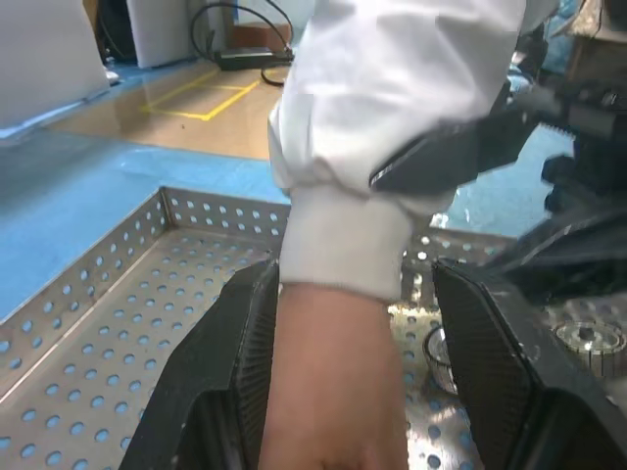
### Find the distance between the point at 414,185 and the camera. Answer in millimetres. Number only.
165

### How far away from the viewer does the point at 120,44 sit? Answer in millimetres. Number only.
726

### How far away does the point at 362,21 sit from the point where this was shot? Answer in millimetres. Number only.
169

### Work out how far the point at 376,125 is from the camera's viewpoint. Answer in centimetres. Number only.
16.4

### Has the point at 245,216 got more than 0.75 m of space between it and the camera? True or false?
false

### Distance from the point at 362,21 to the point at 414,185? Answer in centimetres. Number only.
7.8

